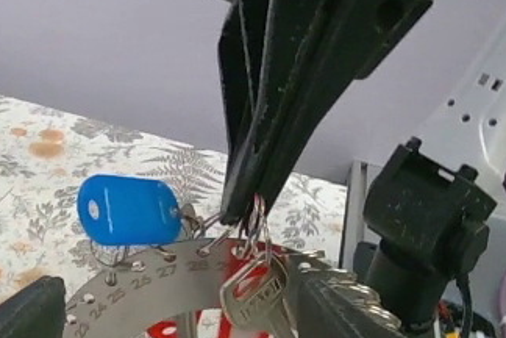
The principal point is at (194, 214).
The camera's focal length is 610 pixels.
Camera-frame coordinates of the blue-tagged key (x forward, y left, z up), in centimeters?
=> (18.9, 2.1, 0.0)
